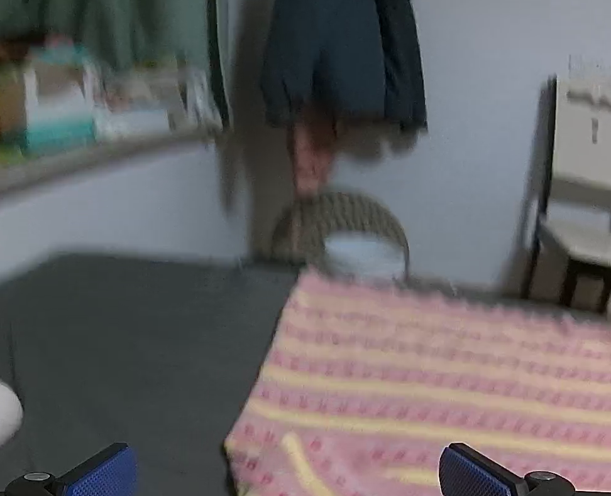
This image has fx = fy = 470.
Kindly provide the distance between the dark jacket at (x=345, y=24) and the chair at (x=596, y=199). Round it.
1.07 meters
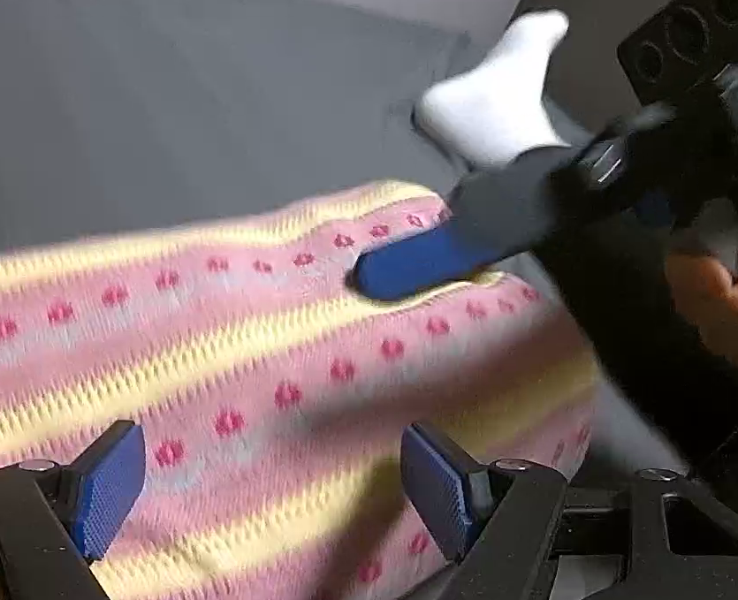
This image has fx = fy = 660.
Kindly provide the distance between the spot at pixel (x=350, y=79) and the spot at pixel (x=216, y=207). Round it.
0.28 meters
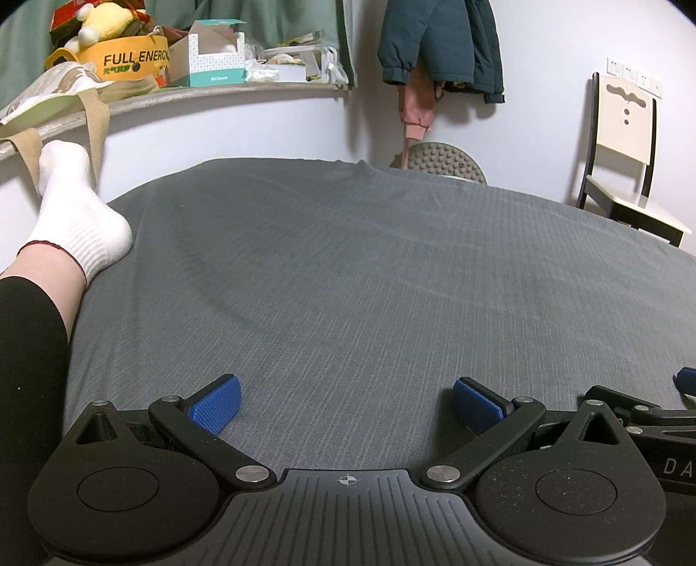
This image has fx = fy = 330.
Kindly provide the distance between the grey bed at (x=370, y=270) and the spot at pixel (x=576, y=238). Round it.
0.30 meters
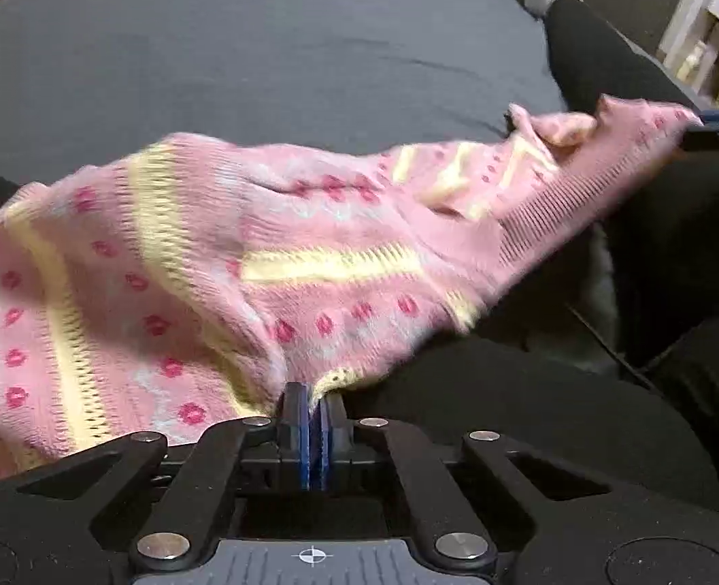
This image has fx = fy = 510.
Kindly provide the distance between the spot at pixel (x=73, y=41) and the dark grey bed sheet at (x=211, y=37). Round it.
0.18 meters
